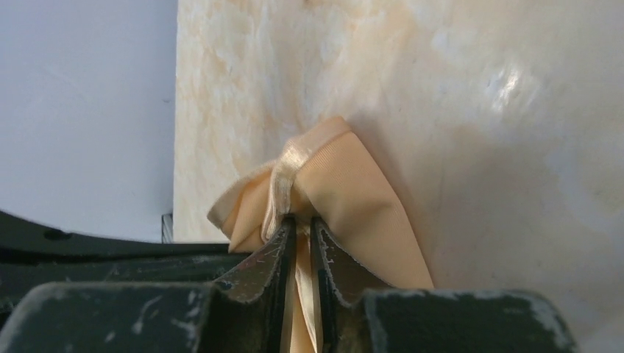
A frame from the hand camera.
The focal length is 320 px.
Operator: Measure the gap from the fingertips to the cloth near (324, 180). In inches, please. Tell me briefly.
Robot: About 1.4 in from the cloth.
